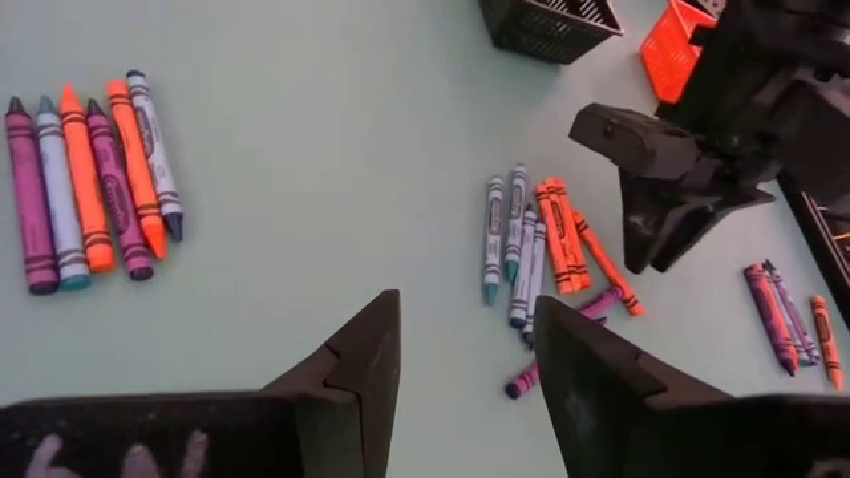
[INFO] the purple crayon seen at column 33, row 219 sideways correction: 16.8 centimetres left.
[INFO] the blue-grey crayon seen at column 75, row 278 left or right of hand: Left.
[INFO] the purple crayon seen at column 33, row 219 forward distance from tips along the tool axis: 6.4 centimetres.
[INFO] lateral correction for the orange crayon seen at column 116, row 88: Left.
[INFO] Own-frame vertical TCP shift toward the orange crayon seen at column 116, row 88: Up.
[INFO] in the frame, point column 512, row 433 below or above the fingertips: Below.
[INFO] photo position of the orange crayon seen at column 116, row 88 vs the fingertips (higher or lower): Higher.
